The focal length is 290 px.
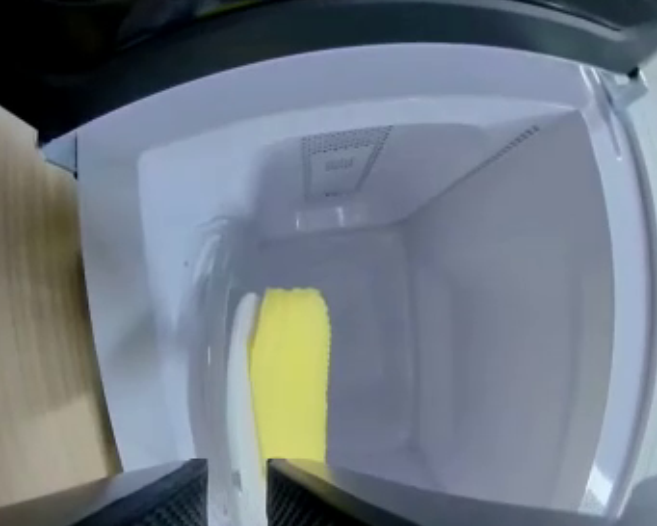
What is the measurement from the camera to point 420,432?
324 mm

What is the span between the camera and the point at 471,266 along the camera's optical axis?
24.1cm

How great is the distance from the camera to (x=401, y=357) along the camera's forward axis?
1.092 feet

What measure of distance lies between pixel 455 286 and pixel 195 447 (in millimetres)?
240

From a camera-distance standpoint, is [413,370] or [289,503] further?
[413,370]

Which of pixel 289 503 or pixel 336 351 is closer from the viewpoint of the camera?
pixel 289 503

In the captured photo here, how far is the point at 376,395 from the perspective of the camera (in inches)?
12.80

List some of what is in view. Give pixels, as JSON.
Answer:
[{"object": "white plate", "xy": [241, 388]}, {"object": "corn", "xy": [289, 374]}]

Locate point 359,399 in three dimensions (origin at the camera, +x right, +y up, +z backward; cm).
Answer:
(4.2, -15.5, -32.0)

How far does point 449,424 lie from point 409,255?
18.1 cm

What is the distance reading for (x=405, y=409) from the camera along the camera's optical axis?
332mm

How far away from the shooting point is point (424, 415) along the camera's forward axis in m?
0.316

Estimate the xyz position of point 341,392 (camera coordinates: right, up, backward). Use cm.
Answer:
(2.1, -14.4, -31.5)

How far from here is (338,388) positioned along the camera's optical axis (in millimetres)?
314

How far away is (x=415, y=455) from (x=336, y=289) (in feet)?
0.738

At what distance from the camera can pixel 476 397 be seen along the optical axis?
0.237m

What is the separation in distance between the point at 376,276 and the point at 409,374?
0.122m

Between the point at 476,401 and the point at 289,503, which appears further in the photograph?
the point at 476,401
